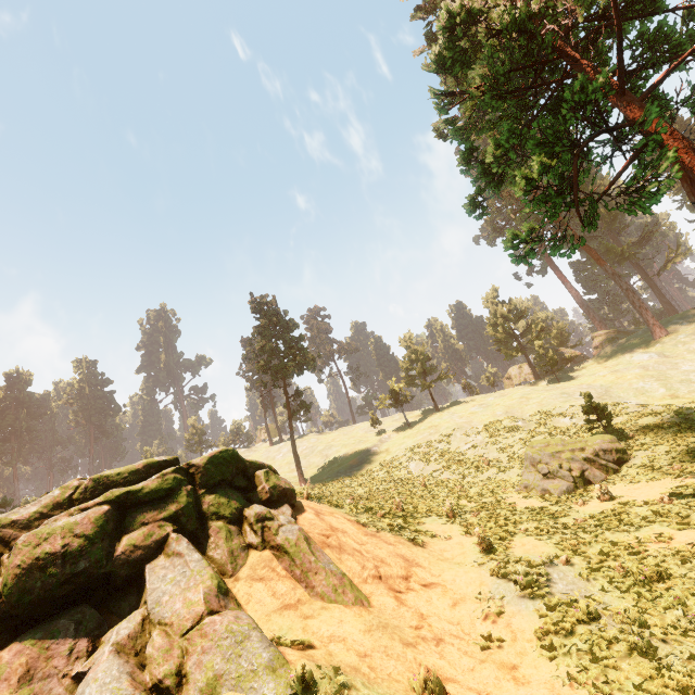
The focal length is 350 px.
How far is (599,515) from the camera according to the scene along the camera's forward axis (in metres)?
14.4

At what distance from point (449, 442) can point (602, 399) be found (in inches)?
603

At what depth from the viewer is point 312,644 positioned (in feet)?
25.7

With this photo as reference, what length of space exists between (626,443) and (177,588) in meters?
25.3

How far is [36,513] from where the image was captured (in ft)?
31.9

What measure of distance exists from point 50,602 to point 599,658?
41.0ft

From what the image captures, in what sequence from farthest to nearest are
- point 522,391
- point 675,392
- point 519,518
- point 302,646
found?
point 522,391 → point 675,392 → point 519,518 → point 302,646

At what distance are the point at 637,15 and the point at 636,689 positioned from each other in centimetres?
1966

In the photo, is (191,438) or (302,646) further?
(191,438)

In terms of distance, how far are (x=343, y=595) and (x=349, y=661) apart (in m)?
2.06

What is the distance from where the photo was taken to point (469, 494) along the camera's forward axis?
21.4 metres

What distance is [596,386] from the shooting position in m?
37.8

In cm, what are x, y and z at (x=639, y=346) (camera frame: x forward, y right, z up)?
(4678, 3925, 7)

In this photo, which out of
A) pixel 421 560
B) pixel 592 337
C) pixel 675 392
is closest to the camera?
pixel 421 560

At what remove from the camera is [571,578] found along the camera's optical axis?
10555mm

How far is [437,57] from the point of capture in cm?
1178

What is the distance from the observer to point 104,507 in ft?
31.4

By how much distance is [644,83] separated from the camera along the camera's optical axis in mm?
13656

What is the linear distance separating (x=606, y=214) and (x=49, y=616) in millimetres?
85392

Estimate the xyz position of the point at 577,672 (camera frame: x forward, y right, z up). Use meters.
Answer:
(7.31, 4.83, -6.84)

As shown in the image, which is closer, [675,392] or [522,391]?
[675,392]

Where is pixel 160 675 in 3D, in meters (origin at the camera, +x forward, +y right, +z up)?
(6.63, -3.58, -6.27)
